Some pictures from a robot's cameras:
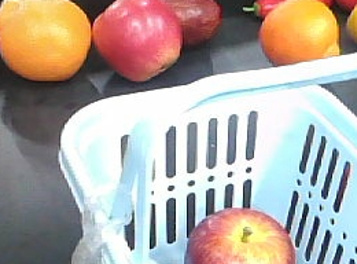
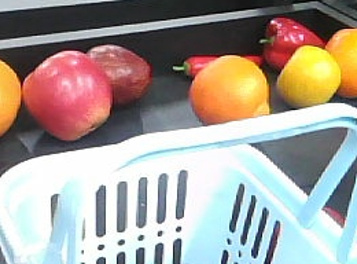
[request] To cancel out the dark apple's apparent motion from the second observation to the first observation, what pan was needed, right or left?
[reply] right
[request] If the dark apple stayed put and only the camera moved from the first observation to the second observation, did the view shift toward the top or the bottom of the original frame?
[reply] the top
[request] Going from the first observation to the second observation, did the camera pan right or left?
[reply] right
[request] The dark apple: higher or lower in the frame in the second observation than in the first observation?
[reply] lower
